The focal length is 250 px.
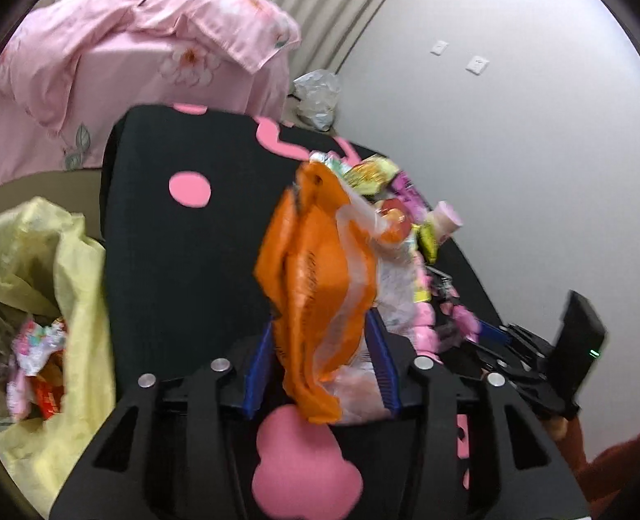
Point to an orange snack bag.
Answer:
(318, 282)

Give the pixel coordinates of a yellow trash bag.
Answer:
[76,282]

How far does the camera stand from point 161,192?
174 millimetres

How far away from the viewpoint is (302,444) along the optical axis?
12.3 cm

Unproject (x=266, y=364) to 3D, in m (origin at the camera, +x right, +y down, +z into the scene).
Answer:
(-0.020, 0.040, 0.089)

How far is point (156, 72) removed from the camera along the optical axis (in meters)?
0.26

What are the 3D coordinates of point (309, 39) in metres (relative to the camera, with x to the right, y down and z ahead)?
(-0.087, -1.798, 1.470)

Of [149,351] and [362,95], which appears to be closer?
[149,351]

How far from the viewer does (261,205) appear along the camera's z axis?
0.744ft

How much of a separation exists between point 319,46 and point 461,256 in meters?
2.10

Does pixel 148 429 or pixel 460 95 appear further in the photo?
pixel 460 95

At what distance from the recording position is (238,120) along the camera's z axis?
30.1 centimetres

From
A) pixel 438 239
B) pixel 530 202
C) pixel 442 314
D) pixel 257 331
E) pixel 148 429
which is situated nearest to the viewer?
pixel 148 429

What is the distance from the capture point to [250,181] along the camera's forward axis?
0.24 m

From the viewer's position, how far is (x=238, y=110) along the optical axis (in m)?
0.36

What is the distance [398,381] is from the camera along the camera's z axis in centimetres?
7.2

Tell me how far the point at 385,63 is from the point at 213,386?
1.78 metres

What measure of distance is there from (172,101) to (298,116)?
1.59 metres

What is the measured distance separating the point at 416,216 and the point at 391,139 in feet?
3.49
